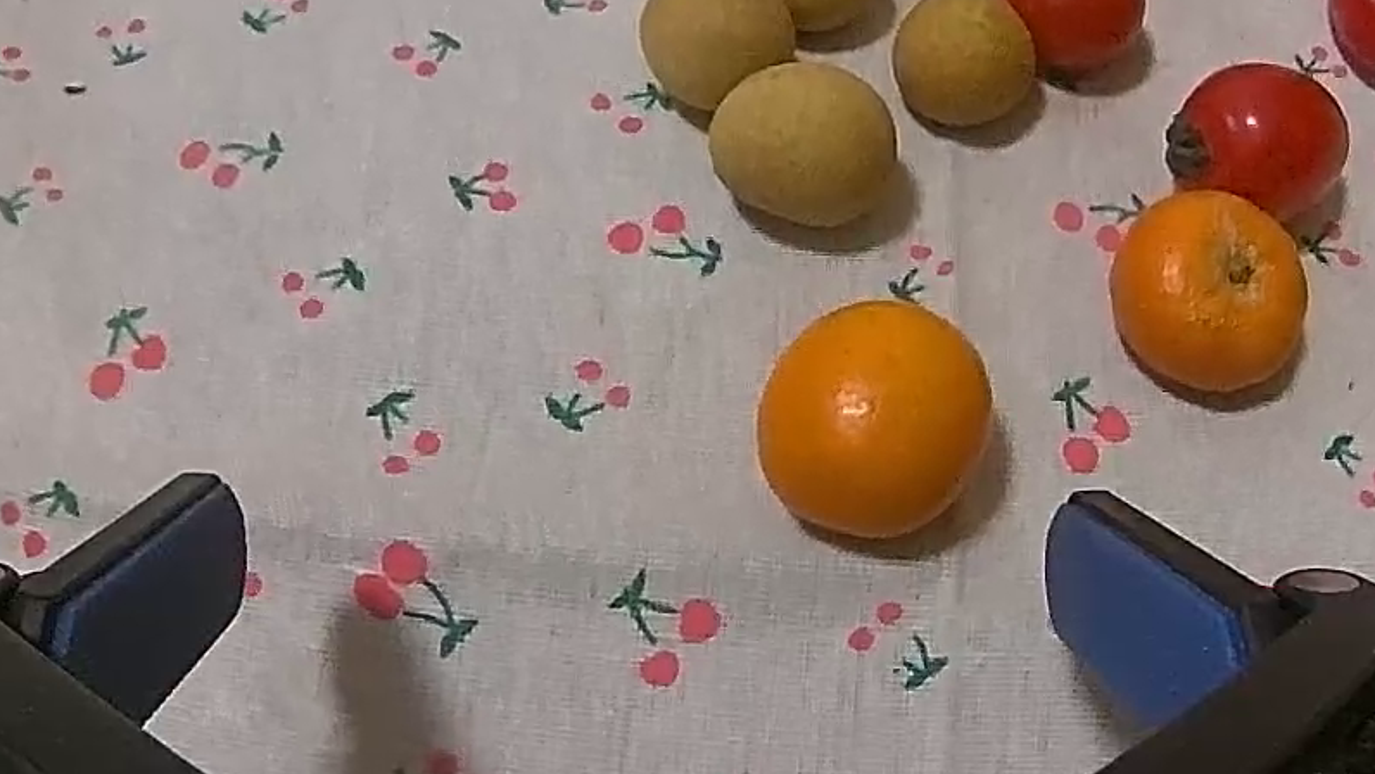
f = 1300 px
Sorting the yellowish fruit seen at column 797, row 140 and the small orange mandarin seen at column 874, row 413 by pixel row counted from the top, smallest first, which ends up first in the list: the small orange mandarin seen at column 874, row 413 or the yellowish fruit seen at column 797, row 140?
The yellowish fruit
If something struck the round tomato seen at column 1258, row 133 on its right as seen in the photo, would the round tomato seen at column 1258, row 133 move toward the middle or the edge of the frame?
The middle
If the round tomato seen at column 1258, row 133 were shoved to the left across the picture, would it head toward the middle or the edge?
The middle
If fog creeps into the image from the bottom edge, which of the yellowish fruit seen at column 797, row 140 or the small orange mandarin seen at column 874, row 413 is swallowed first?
The small orange mandarin
